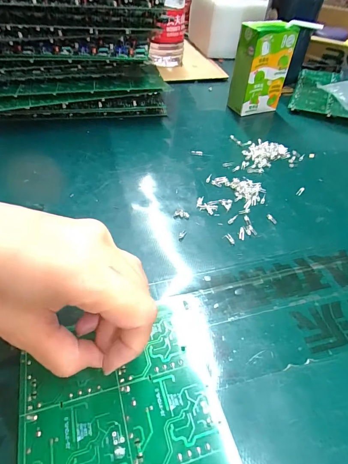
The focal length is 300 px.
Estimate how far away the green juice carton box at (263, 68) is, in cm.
42.2
